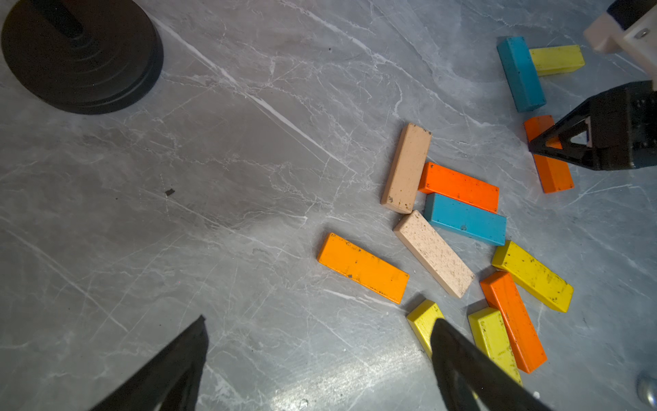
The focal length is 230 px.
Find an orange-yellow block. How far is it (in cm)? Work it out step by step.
Position in the image: (340, 256)
Edge pixels: (322, 246), (404, 290)
Apparent size = sqrt((404 - 322)^2 + (290 - 246)^2) = 93 px
Physical size: about 8.7 cm
Depth = focal length * physical size / apparent size = 230 * 8.7 / 93 = 21.5 cm
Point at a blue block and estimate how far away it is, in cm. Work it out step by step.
Position in the image: (450, 214)
Edge pixels: (425, 206), (505, 232)
Apparent size = sqrt((505 - 425)^2 + (232 - 206)^2) = 84 px
Physical size: about 9.2 cm
Depth = focal length * physical size / apparent size = 230 * 9.2 / 84 = 25.2 cm
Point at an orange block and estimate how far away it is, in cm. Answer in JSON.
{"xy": [500, 291], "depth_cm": 23.6}
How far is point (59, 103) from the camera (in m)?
0.190
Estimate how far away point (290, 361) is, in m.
0.201
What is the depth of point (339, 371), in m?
0.207
